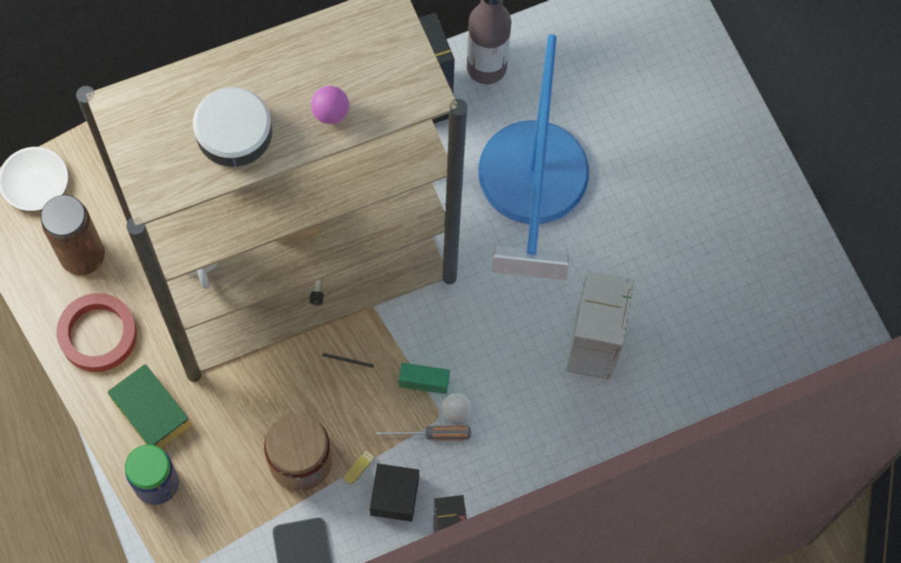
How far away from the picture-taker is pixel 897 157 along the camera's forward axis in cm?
231.0

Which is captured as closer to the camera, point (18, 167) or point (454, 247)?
point (454, 247)

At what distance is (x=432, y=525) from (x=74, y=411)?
51.5cm

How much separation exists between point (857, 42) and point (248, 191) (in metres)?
0.78

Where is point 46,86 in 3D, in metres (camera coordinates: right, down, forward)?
(-0.647, -0.311, 2.930)

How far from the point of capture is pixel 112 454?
2.49m

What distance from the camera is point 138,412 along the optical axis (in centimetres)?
247.1

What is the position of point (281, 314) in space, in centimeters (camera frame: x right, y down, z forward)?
(-23.6, 4.7, 255.3)

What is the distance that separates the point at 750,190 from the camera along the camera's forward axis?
263.7 cm

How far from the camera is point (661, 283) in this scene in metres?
2.59

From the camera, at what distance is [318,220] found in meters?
2.20

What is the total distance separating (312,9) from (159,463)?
0.98 m

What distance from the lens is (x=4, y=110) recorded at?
9.659 ft

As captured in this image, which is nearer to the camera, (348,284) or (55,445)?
(348,284)

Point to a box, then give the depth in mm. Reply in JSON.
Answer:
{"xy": [394, 492], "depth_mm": 2435}

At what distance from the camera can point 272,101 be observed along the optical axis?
205.3cm

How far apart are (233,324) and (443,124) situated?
42.7 cm

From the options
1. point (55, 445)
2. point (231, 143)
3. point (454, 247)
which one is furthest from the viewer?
point (55, 445)
